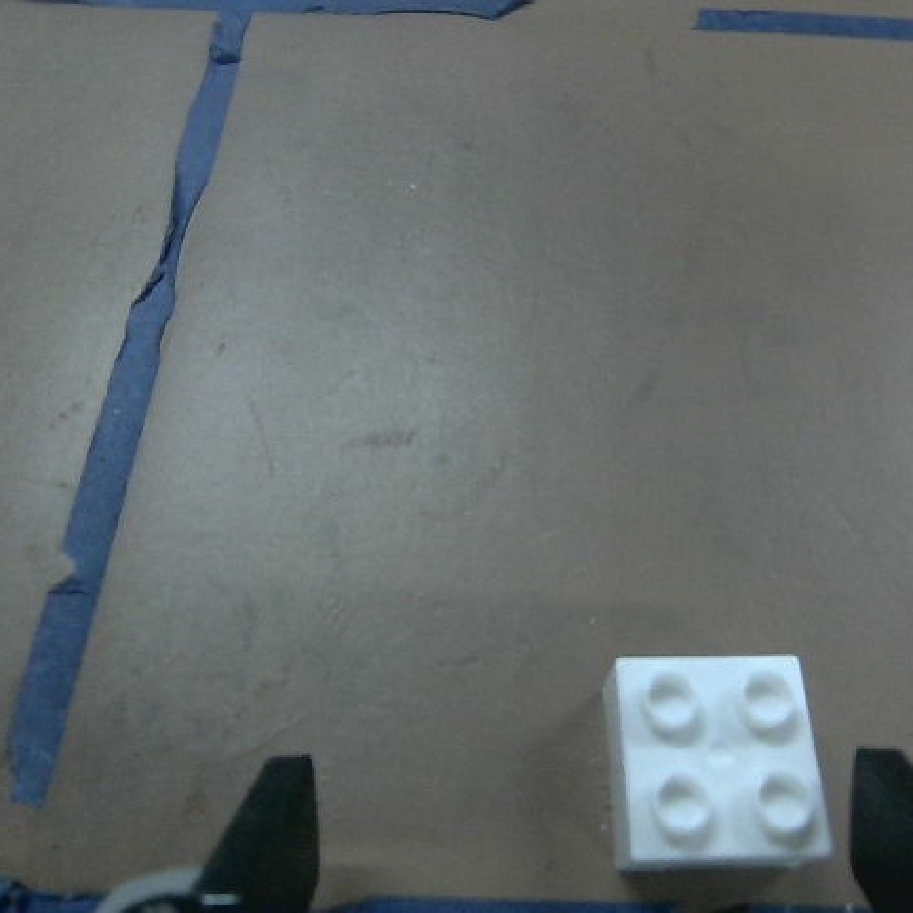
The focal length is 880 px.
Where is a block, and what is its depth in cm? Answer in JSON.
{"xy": [710, 737], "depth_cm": 14.5}
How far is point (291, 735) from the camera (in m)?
0.16
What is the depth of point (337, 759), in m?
0.16
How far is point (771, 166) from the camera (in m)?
0.24
